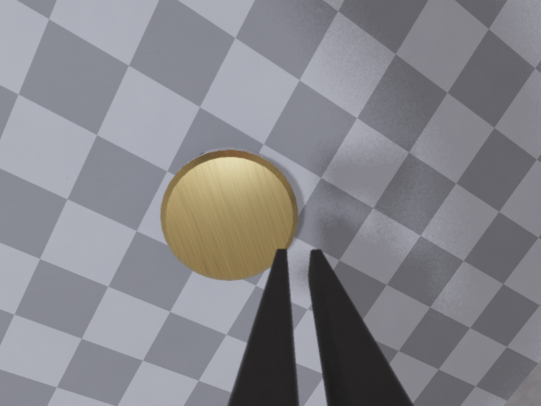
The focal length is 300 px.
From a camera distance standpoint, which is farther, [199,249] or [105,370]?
[105,370]

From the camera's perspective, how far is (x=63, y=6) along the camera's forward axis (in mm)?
176

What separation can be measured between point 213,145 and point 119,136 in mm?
60

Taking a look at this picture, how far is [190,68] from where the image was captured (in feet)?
0.632

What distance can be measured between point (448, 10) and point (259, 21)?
128 mm

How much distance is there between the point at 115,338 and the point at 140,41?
8.36 inches

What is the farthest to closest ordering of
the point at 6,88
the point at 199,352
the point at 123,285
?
1. the point at 199,352
2. the point at 123,285
3. the point at 6,88

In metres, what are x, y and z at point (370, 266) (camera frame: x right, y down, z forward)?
(0.081, 0.052, 0.244)

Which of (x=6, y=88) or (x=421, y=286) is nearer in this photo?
(x=6, y=88)

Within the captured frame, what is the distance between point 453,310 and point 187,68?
289 mm

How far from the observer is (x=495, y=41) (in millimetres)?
212

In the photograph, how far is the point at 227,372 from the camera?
0.828 feet

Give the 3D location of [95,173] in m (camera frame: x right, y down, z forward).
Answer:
(-0.117, -0.019, 0.201)

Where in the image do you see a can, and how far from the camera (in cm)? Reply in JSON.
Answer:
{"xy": [228, 214], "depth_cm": 18.3}

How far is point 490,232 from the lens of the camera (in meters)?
0.250

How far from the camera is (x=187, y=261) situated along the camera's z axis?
0.187 metres

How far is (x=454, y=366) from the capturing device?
28.1 cm

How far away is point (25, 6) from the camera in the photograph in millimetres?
174
